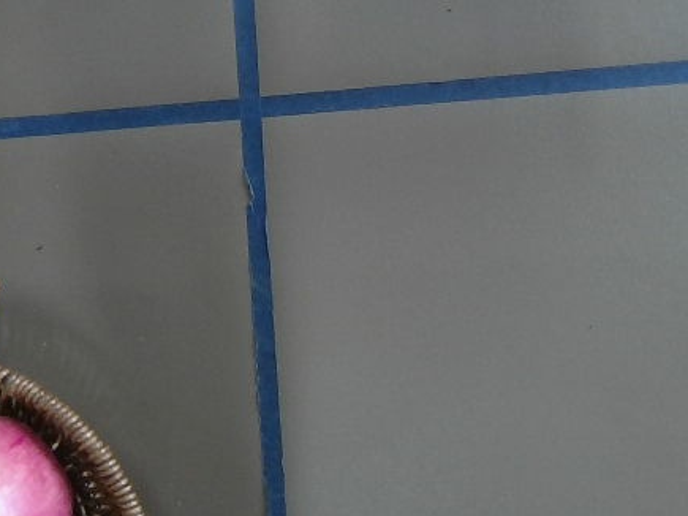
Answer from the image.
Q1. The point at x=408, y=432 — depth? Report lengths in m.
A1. ~0.355 metres.

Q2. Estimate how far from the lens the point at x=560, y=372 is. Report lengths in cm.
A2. ~34.9 centimetres.

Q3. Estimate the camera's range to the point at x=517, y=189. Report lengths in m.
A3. ~0.343 metres.

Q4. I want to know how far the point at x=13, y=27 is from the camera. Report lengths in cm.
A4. ~35.0 centimetres.

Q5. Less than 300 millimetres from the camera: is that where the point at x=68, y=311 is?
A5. No.

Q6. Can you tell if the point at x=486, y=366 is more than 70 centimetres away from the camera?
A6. No.

